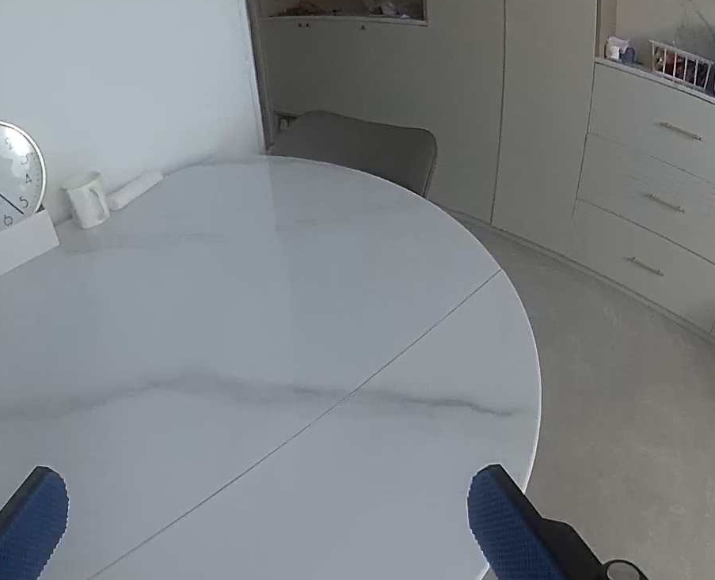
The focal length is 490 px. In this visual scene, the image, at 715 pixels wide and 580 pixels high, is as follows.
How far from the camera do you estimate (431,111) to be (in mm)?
2226

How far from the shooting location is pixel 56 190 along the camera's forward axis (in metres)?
0.891

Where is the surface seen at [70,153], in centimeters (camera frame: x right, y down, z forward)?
(-59.8, -30.9, 88.7)

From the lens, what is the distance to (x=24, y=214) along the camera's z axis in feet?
2.605

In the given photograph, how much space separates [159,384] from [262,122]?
0.962 metres

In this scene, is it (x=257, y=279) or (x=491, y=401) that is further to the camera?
(x=257, y=279)

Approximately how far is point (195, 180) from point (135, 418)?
26.91 inches

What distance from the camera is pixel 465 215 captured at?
239.4cm

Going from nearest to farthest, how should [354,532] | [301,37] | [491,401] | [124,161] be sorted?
[354,532] < [491,401] < [124,161] < [301,37]

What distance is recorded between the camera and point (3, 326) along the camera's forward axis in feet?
2.082

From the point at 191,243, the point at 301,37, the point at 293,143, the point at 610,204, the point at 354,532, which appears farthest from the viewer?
the point at 301,37

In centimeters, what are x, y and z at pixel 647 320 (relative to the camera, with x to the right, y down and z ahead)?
(124.2, 9.7, 181.1)

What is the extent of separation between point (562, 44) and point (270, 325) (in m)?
1.725

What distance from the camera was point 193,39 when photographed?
1.016 metres

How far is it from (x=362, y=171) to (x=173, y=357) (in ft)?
2.067

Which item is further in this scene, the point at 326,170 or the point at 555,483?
the point at 555,483

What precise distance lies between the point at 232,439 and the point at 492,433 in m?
0.279

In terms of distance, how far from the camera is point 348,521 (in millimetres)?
412

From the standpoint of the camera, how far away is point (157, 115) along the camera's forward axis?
1.023 meters

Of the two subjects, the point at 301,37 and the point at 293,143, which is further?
the point at 301,37

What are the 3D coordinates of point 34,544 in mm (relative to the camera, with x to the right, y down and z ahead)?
(-67, 54, 77)

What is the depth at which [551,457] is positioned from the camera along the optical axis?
51.21 inches

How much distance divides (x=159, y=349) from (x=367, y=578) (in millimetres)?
395
